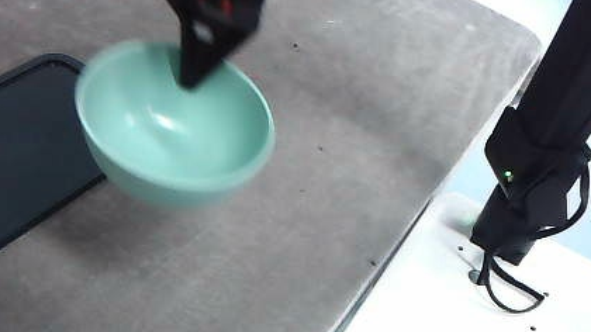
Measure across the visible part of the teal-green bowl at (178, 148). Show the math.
Actual size ≈ 14.0 cm
Edges: (76, 97), (268, 158)
Apparent size = √((268 - 76)² + (158 - 97)²) = 201 px
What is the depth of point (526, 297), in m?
0.613
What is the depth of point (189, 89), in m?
0.509
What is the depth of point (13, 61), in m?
0.676
